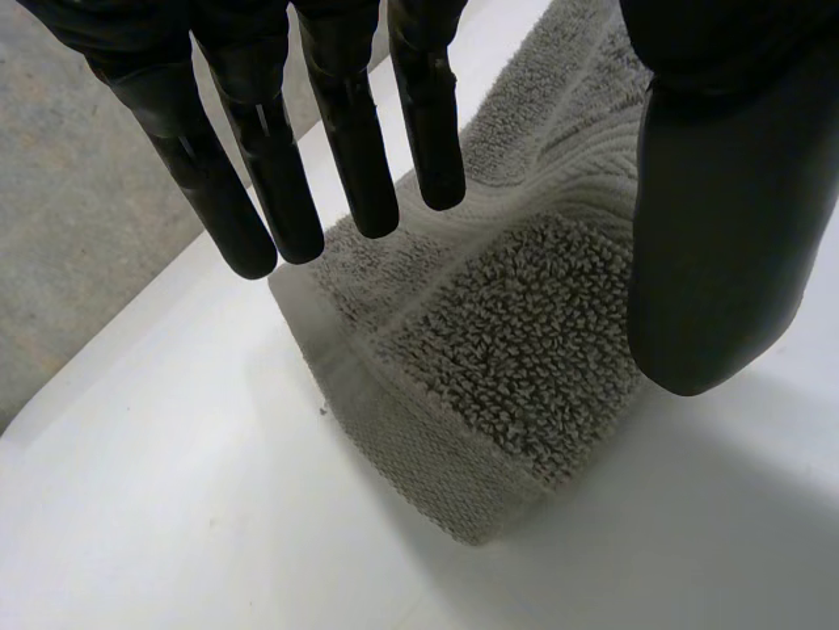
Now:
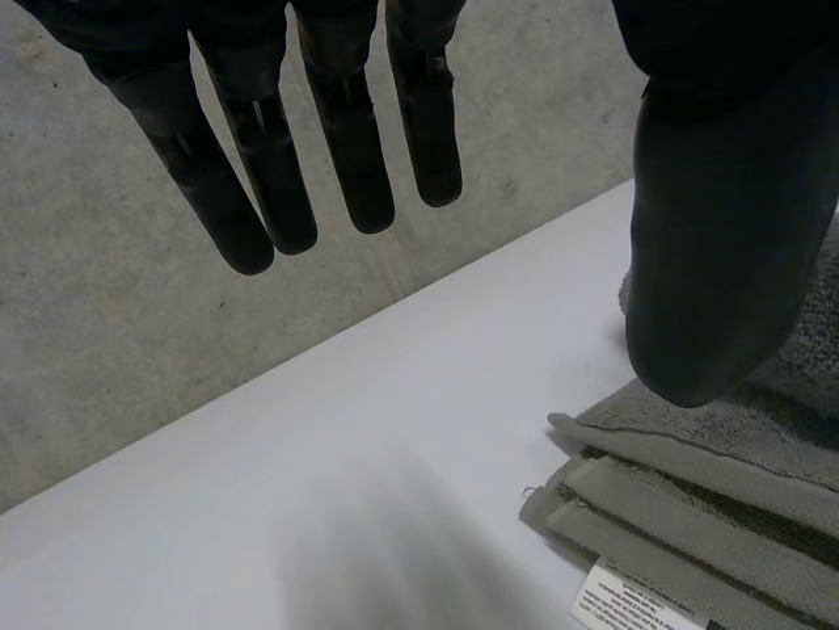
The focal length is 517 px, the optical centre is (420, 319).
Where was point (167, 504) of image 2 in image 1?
[188, 317]
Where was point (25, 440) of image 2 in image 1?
[19, 322]
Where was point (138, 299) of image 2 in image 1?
[71, 139]
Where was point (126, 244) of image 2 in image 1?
[26, 71]
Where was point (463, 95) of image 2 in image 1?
out of view
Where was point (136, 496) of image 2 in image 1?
[155, 327]
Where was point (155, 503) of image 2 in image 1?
[175, 322]
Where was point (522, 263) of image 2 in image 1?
out of view
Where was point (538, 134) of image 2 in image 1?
out of view
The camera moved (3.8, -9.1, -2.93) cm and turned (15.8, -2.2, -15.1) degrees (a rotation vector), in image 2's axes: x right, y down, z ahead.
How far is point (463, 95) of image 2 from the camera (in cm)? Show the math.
Same point in image 1: out of view, so can't triangulate
Depth ≈ 69.1 cm
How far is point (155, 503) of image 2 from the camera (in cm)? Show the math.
Same point in image 1: (175, 322)
Lens distortion: small
Without the rotation = (175, 322) rotated by (-15.8, 2.2, 15.1) degrees = (182, 402)
Parallax in y = 402 - 503 = -101 px
Pixels from centre = 402 - 319 = 83 px
Depth = (focal length · move down - pixels from centre · move ahead) / parallax = (517 · (-9.1) - 83 · (-2.93)) / (-101) = (-4704.7 - (-243.19)) / (-101) = -4461.51 / (-101) = 44.2 cm
